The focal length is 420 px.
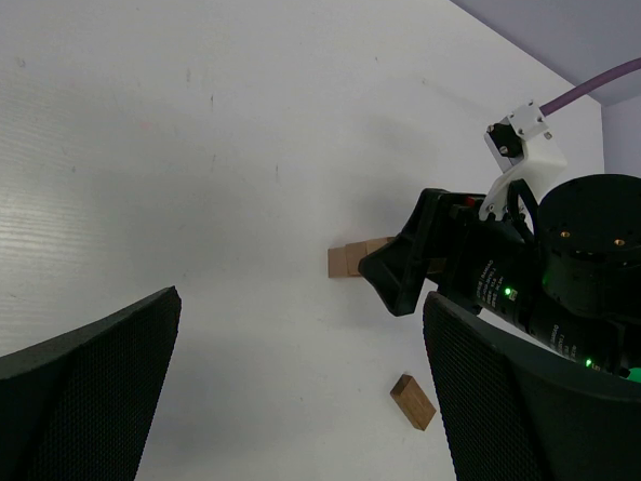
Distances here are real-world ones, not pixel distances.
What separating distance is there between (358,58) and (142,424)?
0.467 m

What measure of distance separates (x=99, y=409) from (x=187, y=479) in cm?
29.4

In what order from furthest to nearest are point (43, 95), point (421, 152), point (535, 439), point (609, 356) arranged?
1. point (421, 152)
2. point (43, 95)
3. point (609, 356)
4. point (535, 439)

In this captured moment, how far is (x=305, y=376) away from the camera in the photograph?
41.0 cm

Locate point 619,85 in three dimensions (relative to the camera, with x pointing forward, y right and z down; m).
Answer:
(0.819, 0.578, -0.298)

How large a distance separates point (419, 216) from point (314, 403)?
218 millimetres

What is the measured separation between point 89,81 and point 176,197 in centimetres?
11.0

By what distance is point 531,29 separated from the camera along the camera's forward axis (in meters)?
0.672

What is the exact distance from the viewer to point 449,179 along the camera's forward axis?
1.847 feet

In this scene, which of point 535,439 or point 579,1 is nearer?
point 535,439

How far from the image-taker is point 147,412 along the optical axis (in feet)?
0.401

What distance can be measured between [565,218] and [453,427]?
0.470ft

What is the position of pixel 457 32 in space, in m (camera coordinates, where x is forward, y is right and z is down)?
(0.607, 0.196, -0.297)

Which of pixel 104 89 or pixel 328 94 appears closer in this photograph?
pixel 104 89

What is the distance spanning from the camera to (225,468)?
0.356 m

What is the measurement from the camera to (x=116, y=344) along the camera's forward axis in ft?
0.339

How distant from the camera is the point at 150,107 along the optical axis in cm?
35.3

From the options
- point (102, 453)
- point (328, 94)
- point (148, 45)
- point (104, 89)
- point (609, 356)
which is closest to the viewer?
point (102, 453)

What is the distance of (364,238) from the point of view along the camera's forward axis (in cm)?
47.0

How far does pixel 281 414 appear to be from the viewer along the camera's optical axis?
391 millimetres

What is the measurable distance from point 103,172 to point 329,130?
0.231m

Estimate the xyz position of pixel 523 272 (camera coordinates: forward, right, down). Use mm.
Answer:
(273, 131, 21)

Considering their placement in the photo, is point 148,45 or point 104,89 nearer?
point 104,89
